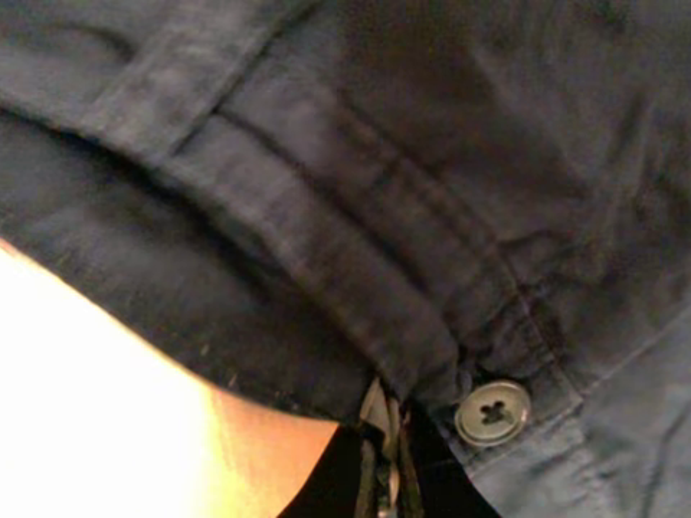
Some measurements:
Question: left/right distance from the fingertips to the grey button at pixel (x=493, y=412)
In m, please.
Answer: Close to 0.028 m right.

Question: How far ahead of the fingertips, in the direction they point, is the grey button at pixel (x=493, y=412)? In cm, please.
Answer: Something like 1.9 cm.

